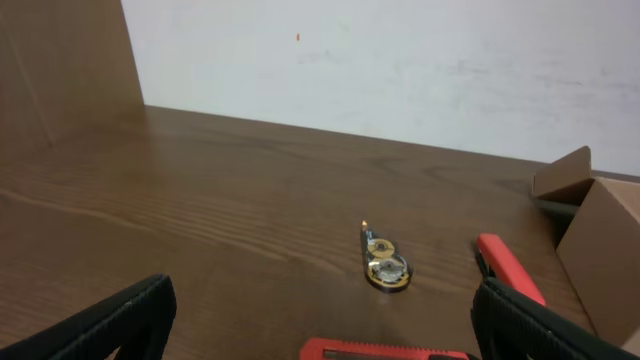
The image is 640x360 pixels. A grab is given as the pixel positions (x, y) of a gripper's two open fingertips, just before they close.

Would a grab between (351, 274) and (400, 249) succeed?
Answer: Yes

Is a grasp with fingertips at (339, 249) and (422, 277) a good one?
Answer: No

